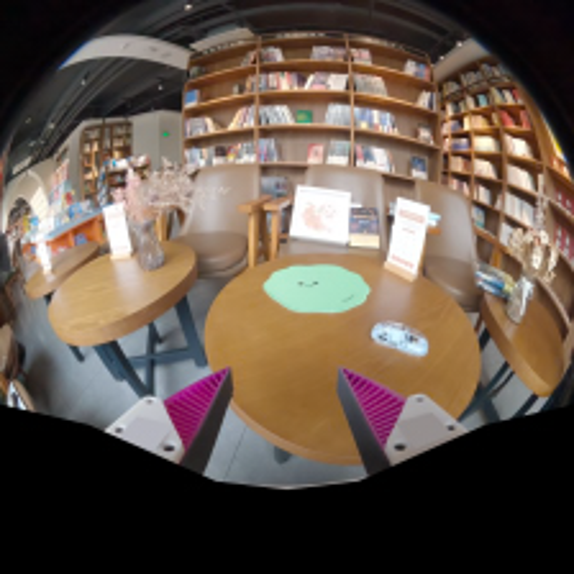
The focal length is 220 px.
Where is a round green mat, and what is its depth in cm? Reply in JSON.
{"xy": [319, 290], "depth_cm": 51.2}
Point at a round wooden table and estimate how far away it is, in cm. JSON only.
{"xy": [270, 372], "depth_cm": 31.3}
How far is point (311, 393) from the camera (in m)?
0.282
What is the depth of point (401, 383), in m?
0.287
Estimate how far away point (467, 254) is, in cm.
101.1
